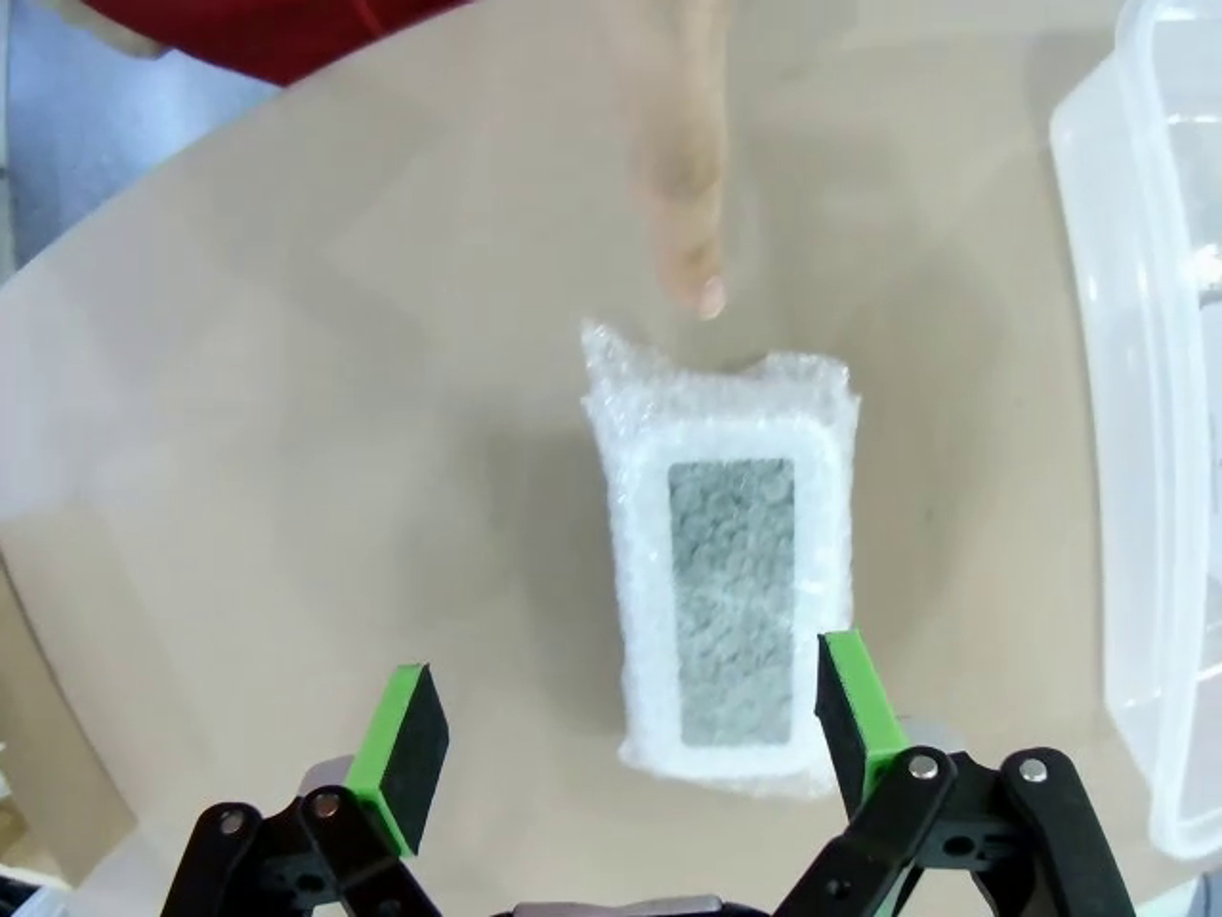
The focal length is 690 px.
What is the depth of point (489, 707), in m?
0.310
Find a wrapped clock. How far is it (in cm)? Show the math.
Pixel: (726, 593)
Edges: (615, 557), (849, 565)
Size in the image = √((849 − 615)² + (565 − 557)²) = 234 px
Actual size ≈ 7.9 cm
Distance from the camera = focal length × actual size ÷ size in the image = 690 × 7.9 ÷ 234 = 23.3 cm
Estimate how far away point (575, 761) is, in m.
0.311
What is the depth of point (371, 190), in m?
0.261
